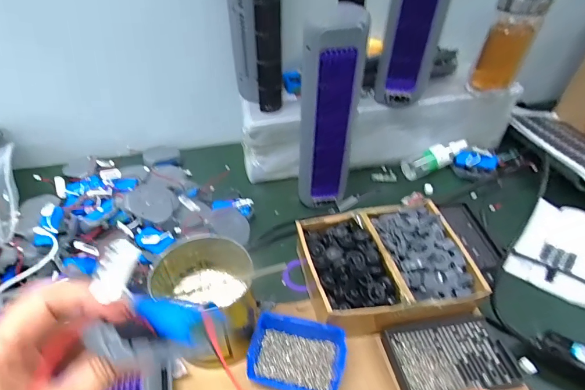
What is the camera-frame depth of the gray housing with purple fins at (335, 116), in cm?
54.7
